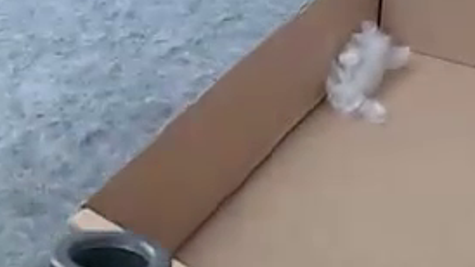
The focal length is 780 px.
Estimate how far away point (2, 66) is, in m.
0.34
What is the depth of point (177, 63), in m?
0.32
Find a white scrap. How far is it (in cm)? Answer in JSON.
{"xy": [370, 52], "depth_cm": 25.8}
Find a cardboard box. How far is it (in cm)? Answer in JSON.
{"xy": [359, 247], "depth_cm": 21.4}
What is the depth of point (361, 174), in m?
0.24
